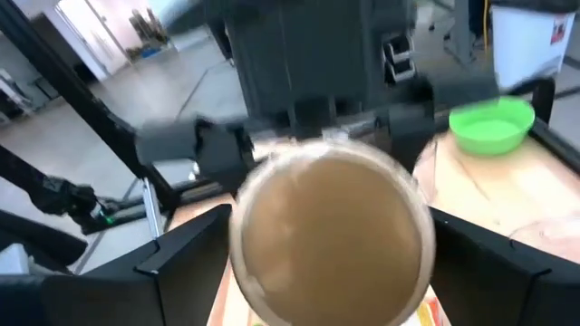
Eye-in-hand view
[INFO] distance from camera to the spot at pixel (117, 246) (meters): 2.051
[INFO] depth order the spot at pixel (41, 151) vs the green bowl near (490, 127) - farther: spot at pixel (41, 151)
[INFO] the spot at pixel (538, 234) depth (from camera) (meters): 0.366
